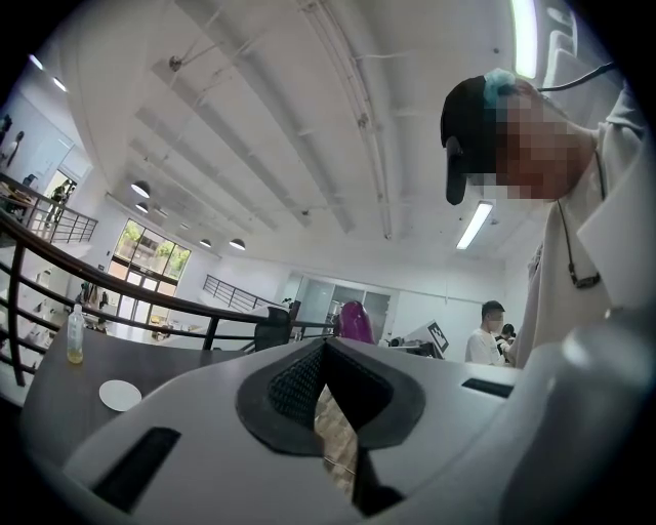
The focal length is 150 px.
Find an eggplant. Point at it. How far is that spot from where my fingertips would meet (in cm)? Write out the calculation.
Where the fingertips would meet: pixel (337, 334), depth ≈ 11.0 cm
Eggplant: pixel (356, 321), depth ≈ 20.7 cm
Forward = object depth − fingertip depth = 20.7 − 11.0 = 9.7 cm
Right of the fingertips ≈ 3.3 cm
Down from the fingertips ≈ 2.8 cm
Distance = √(forward² + right² + down²) = √(9.7² + 3.3² + 2.8²) = 10.6 cm
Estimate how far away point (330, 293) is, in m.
5.952
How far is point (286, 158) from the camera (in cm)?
277.8
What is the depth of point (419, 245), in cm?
362.3
